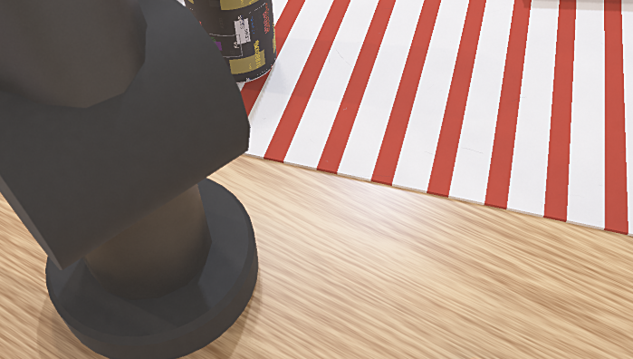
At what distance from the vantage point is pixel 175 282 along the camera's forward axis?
39.7 cm

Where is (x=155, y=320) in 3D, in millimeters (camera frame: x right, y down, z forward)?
(-99, 87, 390)

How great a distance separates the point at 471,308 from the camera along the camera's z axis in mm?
430

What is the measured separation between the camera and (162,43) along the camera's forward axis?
30.4cm

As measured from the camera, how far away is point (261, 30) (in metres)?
0.538

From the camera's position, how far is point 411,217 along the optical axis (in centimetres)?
48.0

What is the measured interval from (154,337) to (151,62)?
175mm

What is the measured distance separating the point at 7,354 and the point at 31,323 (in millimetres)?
24

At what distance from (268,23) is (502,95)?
0.216 m

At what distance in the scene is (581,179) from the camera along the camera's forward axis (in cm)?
49.7

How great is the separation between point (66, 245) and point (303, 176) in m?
0.241

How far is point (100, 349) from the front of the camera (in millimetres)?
399

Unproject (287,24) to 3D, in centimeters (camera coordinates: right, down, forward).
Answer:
(-2.8, -15.3, 62.7)

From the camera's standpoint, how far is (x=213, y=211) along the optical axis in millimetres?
442

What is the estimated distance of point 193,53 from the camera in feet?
1.007

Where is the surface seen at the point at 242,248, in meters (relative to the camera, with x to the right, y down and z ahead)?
(-0.050, 0.046, 0.422)
